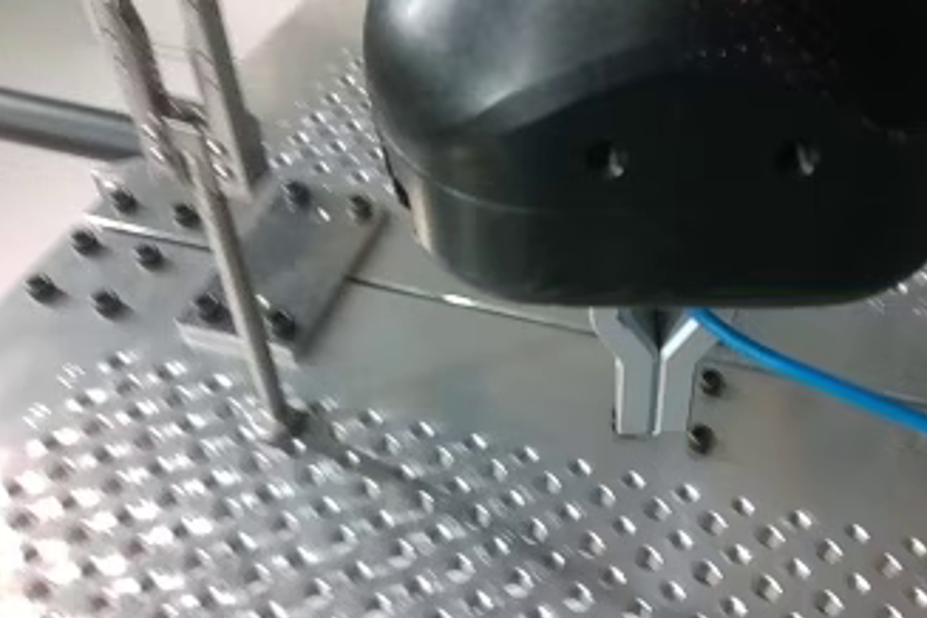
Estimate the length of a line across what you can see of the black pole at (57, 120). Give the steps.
Actual size ≈ 2.7 cm
Edge pixels: (51, 150), (61, 102)
Apparent size = √((61 - 51)² + (150 - 102)²) = 49 px
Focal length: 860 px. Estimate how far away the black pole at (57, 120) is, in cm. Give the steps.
Depth = focal length × actual size / apparent size = 860 × 2.7 / 49 = 47.4 cm
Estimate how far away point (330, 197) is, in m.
0.408
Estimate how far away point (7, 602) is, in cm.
26.4
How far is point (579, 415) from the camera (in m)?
0.336
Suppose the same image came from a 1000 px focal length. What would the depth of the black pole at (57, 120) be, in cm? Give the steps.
Depth = focal length × actual size / apparent size = 1000 × 2.7 / 49 = 55.1 cm
